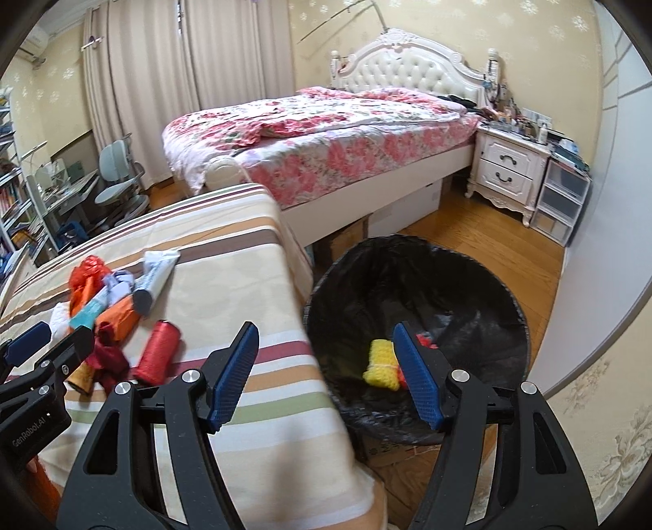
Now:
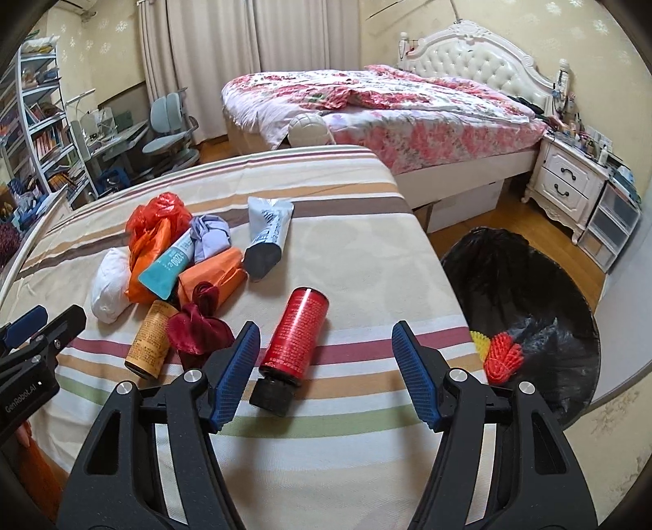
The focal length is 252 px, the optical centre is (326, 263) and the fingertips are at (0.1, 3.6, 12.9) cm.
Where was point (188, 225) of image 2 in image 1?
[104, 280]
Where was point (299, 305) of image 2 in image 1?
[156, 335]
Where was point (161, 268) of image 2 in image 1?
[83, 315]
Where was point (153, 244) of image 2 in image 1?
[81, 298]
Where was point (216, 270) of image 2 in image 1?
[117, 313]
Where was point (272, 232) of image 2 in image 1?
[146, 281]
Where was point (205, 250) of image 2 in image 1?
[113, 299]
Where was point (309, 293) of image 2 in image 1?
[164, 325]
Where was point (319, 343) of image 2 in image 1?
[176, 360]
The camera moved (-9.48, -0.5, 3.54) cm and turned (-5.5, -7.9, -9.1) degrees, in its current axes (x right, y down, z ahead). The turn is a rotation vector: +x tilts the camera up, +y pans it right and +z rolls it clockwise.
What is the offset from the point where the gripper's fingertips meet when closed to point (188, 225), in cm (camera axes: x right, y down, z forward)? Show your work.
Same point in image 1: (104, 280)
Lens distortion: too large to triangulate
Depth: about 20.4 cm
Right of the camera: about -12.7 cm
Down from the camera: about -3.5 cm
Offset = (right, down, depth) - fingertips = (-12.7, -3.5, 20.4) - (0.1, 3.6, 12.9) = (-12.8, -7.1, 7.5) cm
Would the fingertips close on that exact spot? no
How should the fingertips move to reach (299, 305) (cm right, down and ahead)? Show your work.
Same point in image 1: (156, 335)
Lens distortion: too large to triangulate
Depth: about 13.5 cm
Right of the camera = (x - centre x) * depth / focal length = (299 - 326) * 13.5 / 252 = -1.4 cm
Down from the camera = (y - centre y) * depth / focal length = (305 - 263) * 13.5 / 252 = 2.2 cm
Offset = (right, down, depth) - fingertips = (-1.4, 2.2, 13.5) - (0.1, 3.6, 12.9) = (-1.5, -1.4, 0.6) cm
Would the fingertips close on that exact spot? maybe
